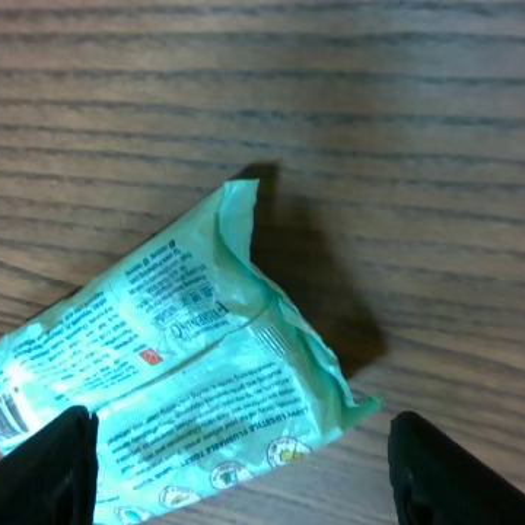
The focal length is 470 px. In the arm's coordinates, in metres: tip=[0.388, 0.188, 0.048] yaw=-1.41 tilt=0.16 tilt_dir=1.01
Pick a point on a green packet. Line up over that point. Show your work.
Green packet: at (180, 347)
Where the gripper would land: (268, 361)
Offset right in the picture ≈ -0.023 m
Offset up in the picture ≈ 0.002 m
Picture right, in the arm's axes = (cos(yaw), sin(yaw)) = (cos(-1.41), sin(-1.41)) = (0.160, -0.987)
Picture up, in the arm's axes = (-sin(yaw), cos(yaw)) = (0.987, 0.160)
Move = offset right * picture right + offset up * picture up = -0.023 * (0.160, -0.987) + 0.002 * (0.987, 0.160) = (-0.002, 0.023) m
New position = tip + move = (0.388, 0.188) + (-0.002, 0.023) = (0.386, 0.211) m
Length of the move = sqrt((-0.002)^2 + 0.023^2) = 0.023 m
Lined up before moving (within 0.02 m)? 0.023 >= 0.02, so no
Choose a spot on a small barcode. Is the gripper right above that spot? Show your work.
Small barcode: at (2, 422)
Where the gripper would land: (268, 361)
Offset right in the picture ≈ -0.081 m
Offset up in the picture ≈ -0.028 m
Picture right, in the arm's axes = (cos(yaw), sin(yaw)) = (cos(-1.41), sin(-1.41)) = (0.160, -0.987)
Picture up, in the arm's axes = (-sin(yaw), cos(yaw)) = (0.987, 0.160)
Move = offset right * picture right + offset up * picture up = -0.081 * (0.160, -0.987) + (-0.028) * (0.987, 0.160) = (-0.041, 0.075) m
New position = tip + move = (0.388, 0.188) + (-0.041, 0.075) = (0.347, 0.263) m
Length of the move = sqrt((-0.041)^2 + 0.075^2) = 0.085 m
Lined up (within 0.02 m)? 0.085 >= 0.02, so no
